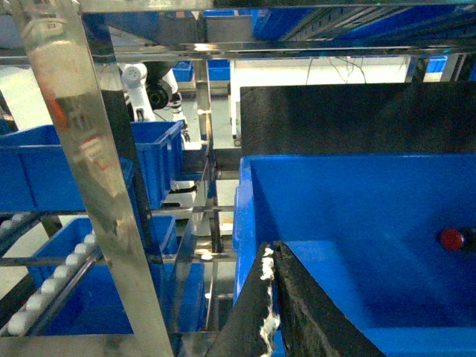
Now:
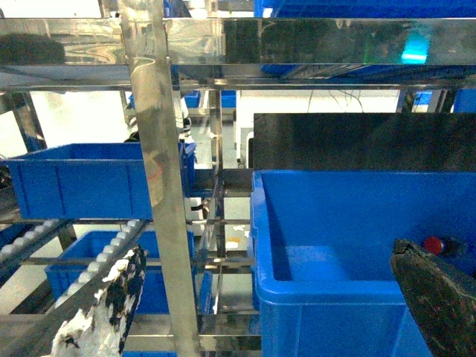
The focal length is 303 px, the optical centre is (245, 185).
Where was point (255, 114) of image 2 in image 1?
[242, 89]
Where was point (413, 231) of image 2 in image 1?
[429, 223]
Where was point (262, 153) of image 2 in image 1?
[252, 135]
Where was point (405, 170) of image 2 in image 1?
[421, 152]
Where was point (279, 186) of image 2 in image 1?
[272, 174]
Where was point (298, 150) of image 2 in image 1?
[294, 131]
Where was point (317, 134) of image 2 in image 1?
[316, 112]
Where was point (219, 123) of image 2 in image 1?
[208, 98]
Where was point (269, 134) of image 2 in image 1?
[259, 113]
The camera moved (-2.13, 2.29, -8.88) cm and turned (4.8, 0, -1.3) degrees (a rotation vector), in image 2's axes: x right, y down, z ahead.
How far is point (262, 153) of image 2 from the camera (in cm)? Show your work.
In image 1: (252, 135)
Lens distortion: small
Without the rotation = (252, 135) rotated by (-4.8, 0, 1.3) degrees = (253, 161)
Shift in x = 253 − 262 = -9 px, too small to triangulate
Depth by eye ≈ 58.0 cm
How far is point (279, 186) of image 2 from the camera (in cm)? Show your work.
In image 1: (272, 174)
Lens distortion: small
Without the rotation = (272, 174) rotated by (-4.8, 0, 1.3) degrees = (272, 200)
Shift in y = 200 − 186 = 14 px
Pixels from centre = 200 − 185 = 15 px
Depth = (focal length × move down − pixels from centre × move ahead) ÷ shift = (303 × 2.29 − 15 × (-8.88)) ÷ 14 = (693.87 − (-133.2)) ÷ 14 = 827.07 ÷ 14 = 59.1 cm
